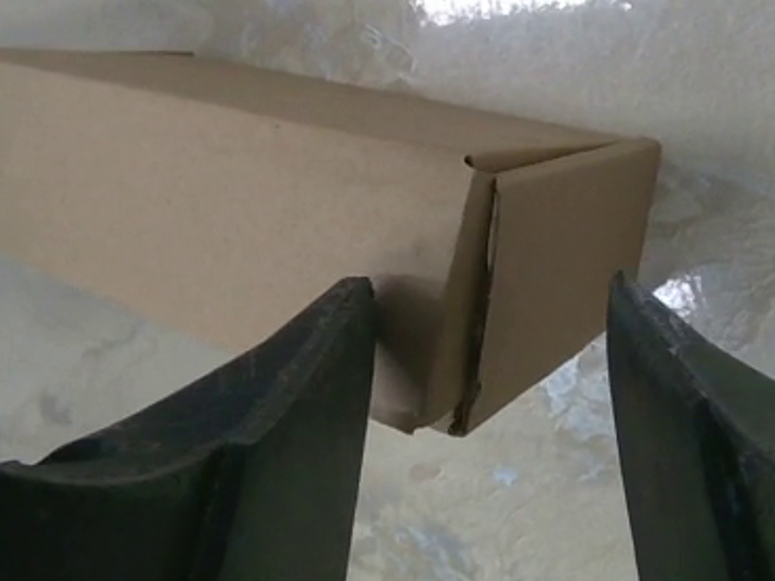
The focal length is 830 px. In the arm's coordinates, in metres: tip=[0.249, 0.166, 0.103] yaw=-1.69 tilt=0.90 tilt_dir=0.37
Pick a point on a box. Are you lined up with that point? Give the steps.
Box: at (201, 193)
Where the gripper would land, going straight down: (498, 291)
Error right in the image ≈ -0.066 m
Error up in the image ≈ 0.015 m
Image right, in the arm's axes = (cos(yaw), sin(yaw)) = (cos(-1.69), sin(-1.69)) = (-0.119, -0.993)
Image up, in the arm's axes = (-sin(yaw), cos(yaw)) = (0.993, -0.119)
Move = error right × image right + error up × image up = -0.066 × (-0.119, -0.993) + 0.015 × (0.993, -0.119) = (0.023, 0.064) m
Goal = tip + move = (0.249, 0.166) + (0.023, 0.064) = (0.272, 0.230) m
Distance to move = √(0.023² + 0.064²) = 0.068 m
Lined up (within 0.02 m)? 0.068 ≥ 0.02, so no
